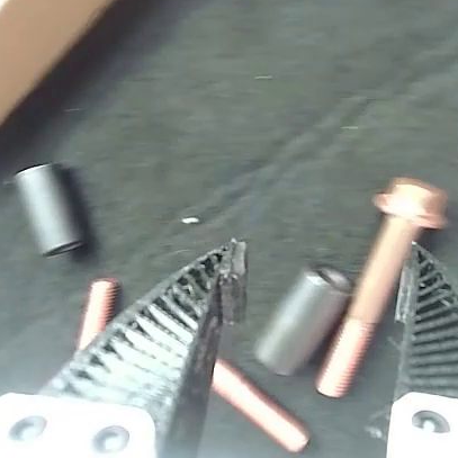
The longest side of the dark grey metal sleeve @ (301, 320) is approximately 4.4 centimeters.
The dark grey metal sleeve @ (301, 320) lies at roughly 17.5 centimeters from the camera.
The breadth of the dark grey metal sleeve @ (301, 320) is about 2.0 centimeters.
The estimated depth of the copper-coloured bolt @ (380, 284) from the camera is 16.4 centimeters.
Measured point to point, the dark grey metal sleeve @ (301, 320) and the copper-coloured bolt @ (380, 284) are 3.1 centimeters apart.
